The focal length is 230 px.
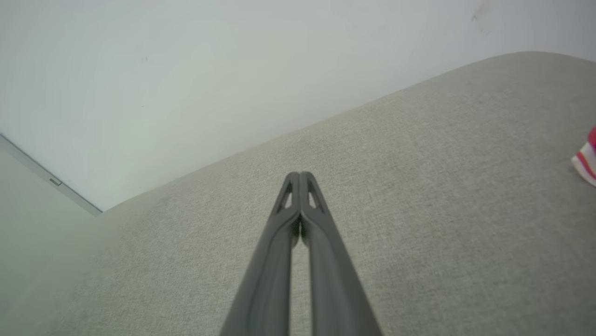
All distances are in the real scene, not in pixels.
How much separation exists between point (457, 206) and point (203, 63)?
0.59 m

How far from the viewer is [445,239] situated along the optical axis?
0.17 m

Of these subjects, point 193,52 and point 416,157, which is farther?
point 193,52

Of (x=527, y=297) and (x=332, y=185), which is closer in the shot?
(x=527, y=297)

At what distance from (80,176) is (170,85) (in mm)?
570

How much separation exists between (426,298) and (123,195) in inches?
40.53

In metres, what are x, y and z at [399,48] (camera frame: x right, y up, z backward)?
(0.234, 0.265, -0.510)

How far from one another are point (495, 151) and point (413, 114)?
0.393 ft

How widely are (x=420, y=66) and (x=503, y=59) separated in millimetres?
201

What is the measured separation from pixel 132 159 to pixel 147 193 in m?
0.26

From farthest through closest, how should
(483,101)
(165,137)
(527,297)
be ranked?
(165,137)
(483,101)
(527,297)

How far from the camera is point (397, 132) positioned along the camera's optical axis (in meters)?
0.29

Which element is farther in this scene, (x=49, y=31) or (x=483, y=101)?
(x=49, y=31)

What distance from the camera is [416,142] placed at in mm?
260

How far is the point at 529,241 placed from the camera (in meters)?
0.14

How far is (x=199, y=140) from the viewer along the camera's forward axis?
26.89 inches

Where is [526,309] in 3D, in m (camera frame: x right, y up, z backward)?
(0.133, -0.083, -0.122)

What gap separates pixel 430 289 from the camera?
5.86 inches

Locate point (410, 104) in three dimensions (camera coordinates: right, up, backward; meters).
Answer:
(0.167, 0.088, -0.329)

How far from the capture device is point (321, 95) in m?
0.58

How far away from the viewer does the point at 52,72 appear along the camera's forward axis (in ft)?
1.94

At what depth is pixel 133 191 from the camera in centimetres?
83.7

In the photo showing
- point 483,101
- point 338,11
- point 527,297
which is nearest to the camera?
point 527,297
